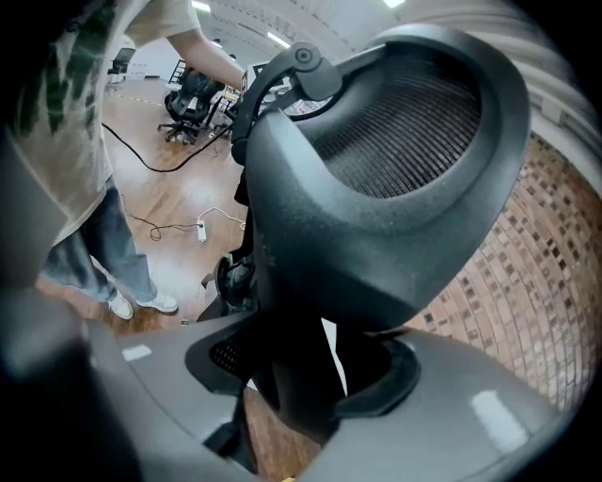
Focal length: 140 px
Prompt: Depth reading at the point at x=201, y=247 in cm?
Response: 97.7

Prompt: Would the point at x=208, y=134 be more than 90 cm from the camera in this shot?
Response: yes

Prompt: What distance is there between the point at x=210, y=130 and the point at x=201, y=200 in cm?
Response: 205.4

Prompt: From where this photo was taken, how far away is the point at x=197, y=300 in cm?
Response: 75.8

Prompt: Find the distance between the point at x=215, y=257 and the camera. [cm]
Response: 102.1

Prompt: what is distance of the point at x=216, y=123 to the camera
[cm]
Response: 220.2

